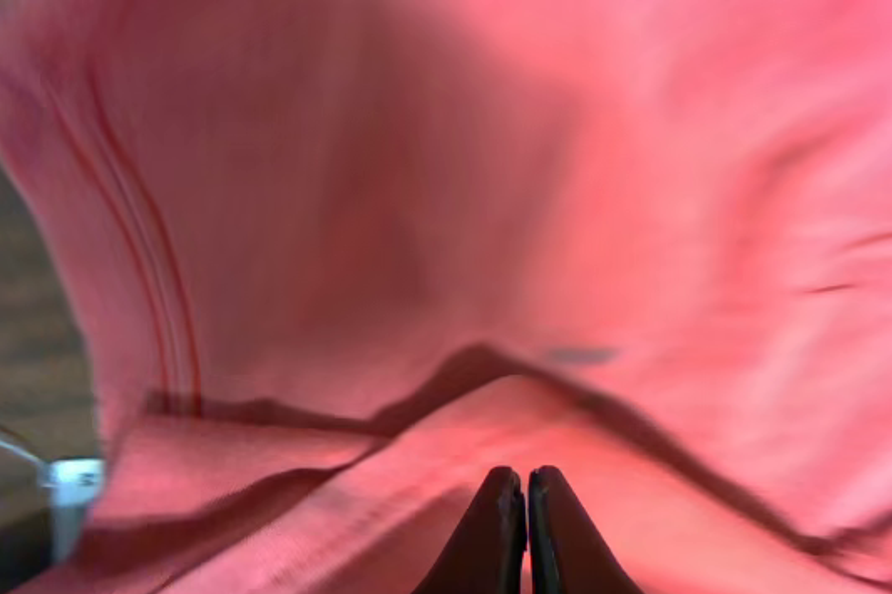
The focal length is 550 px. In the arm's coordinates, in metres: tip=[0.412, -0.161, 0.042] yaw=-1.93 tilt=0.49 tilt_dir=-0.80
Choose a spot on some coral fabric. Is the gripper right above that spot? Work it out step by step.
Coral fabric: pixel (683, 208)
Spot straight below the gripper: (482, 428)
Gap right in the image ≈ 0.055 m
Gap up in the image ≈ 0.059 m
Image right, in the arm's axes = (cos(yaw), sin(yaw)) = (cos(-1.93), sin(-1.93)) = (-0.352, -0.936)
Image up, in the arm's axes = (-sin(yaw), cos(yaw)) = (0.936, -0.352)
Move = gap right × image right + gap up × image up = 0.055 × (-0.352, -0.936) + 0.059 × (0.936, -0.352) = (0.036, -0.072) m
New position = tip + move = (0.412, -0.161) + (0.036, -0.072) = (0.448, -0.233) m
Length of the move = √(0.036² + (-0.072)²) = 0.080 m
Lined up (within 0.02 m)? 0.080 ≥ 0.02, so no
